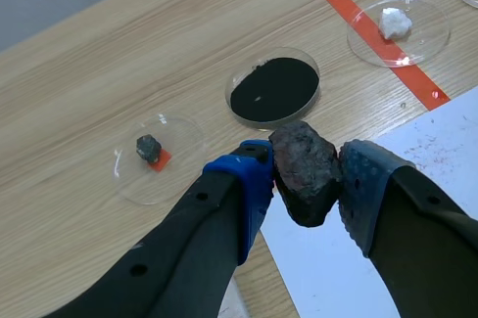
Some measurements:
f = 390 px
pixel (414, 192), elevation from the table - 0.17 m.
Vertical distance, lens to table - 0.27 m.
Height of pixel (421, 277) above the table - 0.16 m.
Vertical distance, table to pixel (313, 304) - 0.00 m.
